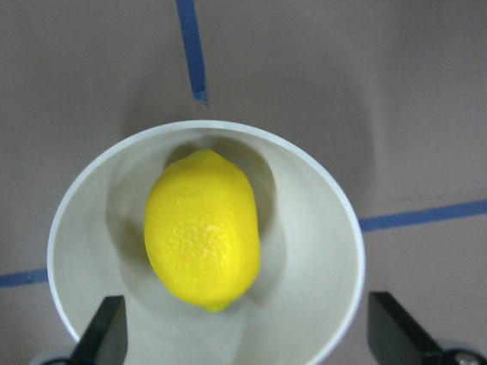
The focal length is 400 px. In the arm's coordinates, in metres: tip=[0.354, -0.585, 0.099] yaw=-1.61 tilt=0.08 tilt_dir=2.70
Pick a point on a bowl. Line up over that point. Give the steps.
Bowl: at (295, 313)
Spot straight below the gripper: (241, 259)
Offset right in the picture ≈ 0.032 m
Offset up in the picture ≈ -0.043 m
Picture right, in the arm's axes = (cos(yaw), sin(yaw)) = (cos(-1.61), sin(-1.61)) = (-0.039, -0.999)
Picture up, in the arm's axes = (-sin(yaw), cos(yaw)) = (0.999, -0.039)
Move = offset right * picture right + offset up * picture up = 0.032 * (-0.039, -0.999) + (-0.043) * (0.999, -0.039) = (-0.044, -0.030) m
New position = tip + move = (0.354, -0.585) + (-0.044, -0.030) = (0.310, -0.615) m
Length of the move = sqrt((-0.044)^2 + (-0.030)^2) = 0.053 m
Already lined up (within 0.02 m)? 0.053 >= 0.02, so no
